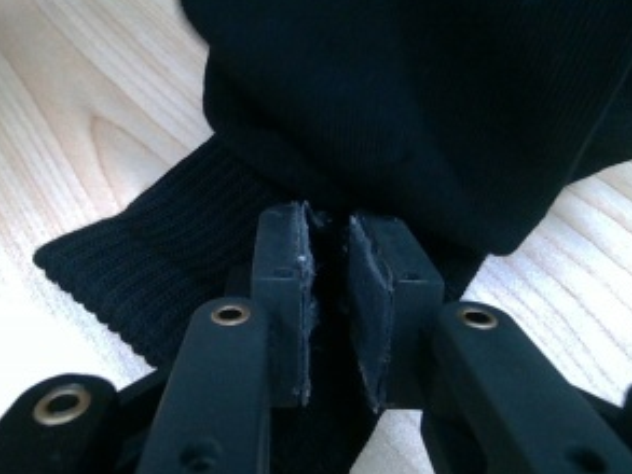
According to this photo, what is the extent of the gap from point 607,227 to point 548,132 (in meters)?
0.06

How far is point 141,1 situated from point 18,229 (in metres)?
0.09

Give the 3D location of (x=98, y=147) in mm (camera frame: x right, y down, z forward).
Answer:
(-63, -26, 131)

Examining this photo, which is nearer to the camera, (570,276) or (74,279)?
(74,279)

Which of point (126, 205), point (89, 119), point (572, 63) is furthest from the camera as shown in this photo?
point (89, 119)

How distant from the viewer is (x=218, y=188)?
110 millimetres

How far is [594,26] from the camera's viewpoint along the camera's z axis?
0.07m

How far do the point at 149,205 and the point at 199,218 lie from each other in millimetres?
13

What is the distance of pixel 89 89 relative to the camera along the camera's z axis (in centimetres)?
14.0

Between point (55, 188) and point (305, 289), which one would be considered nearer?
point (305, 289)

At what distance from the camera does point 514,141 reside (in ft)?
0.30

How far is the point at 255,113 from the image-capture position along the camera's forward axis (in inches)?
3.97

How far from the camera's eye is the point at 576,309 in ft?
0.39

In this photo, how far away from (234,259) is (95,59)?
93 millimetres

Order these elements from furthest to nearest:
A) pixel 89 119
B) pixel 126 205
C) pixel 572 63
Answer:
1. pixel 89 119
2. pixel 126 205
3. pixel 572 63

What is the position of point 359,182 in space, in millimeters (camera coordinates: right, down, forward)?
(8, -11, 94)

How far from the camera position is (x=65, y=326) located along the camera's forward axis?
10.7 cm

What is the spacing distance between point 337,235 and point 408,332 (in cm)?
3.4

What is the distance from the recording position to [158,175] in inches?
4.89

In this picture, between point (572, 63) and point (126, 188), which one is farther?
point (126, 188)

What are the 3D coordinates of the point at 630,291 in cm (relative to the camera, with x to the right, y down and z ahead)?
(7.7, 1.4, 12.0)

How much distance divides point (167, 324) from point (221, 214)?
1.13 inches

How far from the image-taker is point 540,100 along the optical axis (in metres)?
0.08
